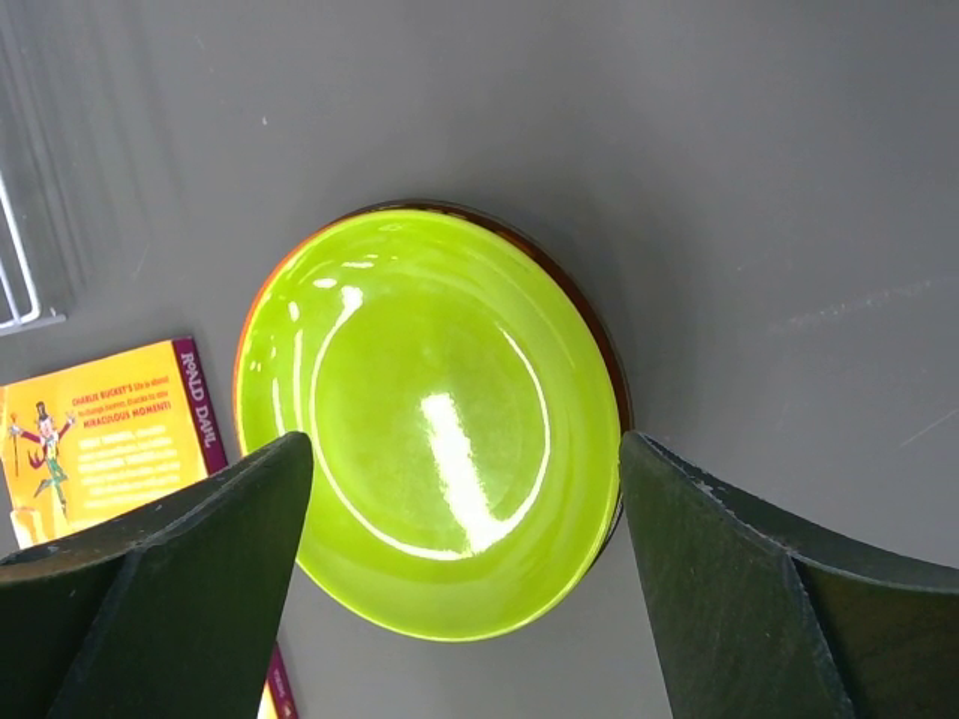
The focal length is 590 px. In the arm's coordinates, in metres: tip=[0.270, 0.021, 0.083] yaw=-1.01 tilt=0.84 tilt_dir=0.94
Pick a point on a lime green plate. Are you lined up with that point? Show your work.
Lime green plate: pixel (441, 373)
Where the gripper would land if it went straight down: (530, 407)
Gap right in the picture ≈ -0.034 m
Gap up in the picture ≈ 0.010 m
Picture right, in the arm's axes = (cos(yaw), sin(yaw)) = (cos(-1.01), sin(-1.01)) = (0.532, -0.847)
Picture up, in the arm's axes = (-sin(yaw), cos(yaw)) = (0.847, 0.532)
Move = gap right × picture right + gap up × picture up = -0.034 × (0.532, -0.847) + 0.010 × (0.847, 0.532) = (-0.010, 0.034) m
Target = tip + move = (0.270, 0.021) + (-0.010, 0.034) = (0.260, 0.055) m
Distance to move = √((-0.010)² + 0.034²) = 0.035 m
Lined up (within 0.02 m)? 0.035 ≥ 0.02, so no
